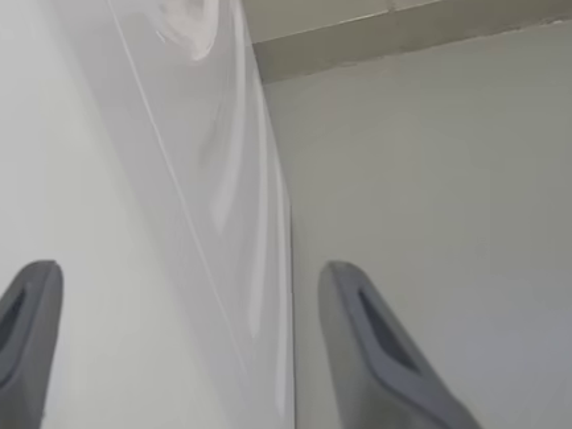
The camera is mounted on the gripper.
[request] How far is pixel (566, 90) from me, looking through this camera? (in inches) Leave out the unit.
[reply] 31.5
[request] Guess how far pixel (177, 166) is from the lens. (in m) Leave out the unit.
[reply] 0.290
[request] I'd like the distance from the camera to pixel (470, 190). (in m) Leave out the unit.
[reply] 0.710
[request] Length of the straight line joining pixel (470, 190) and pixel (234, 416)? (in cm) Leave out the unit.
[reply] 45.1
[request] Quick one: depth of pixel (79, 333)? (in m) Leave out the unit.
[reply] 0.276
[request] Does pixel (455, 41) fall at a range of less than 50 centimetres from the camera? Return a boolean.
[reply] False
